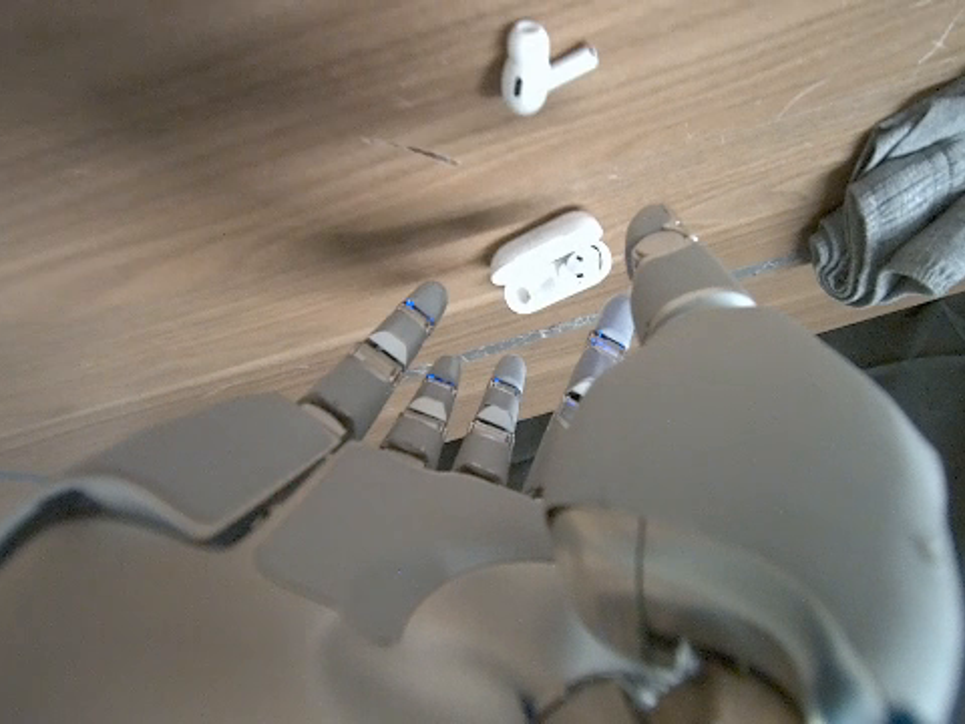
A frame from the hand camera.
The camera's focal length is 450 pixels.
1. open gripper how much for the small white airpod near <553, 262>?
58 millimeters
2. What's the camera depth reading for the small white airpod near <553, 262>?
241 millimeters
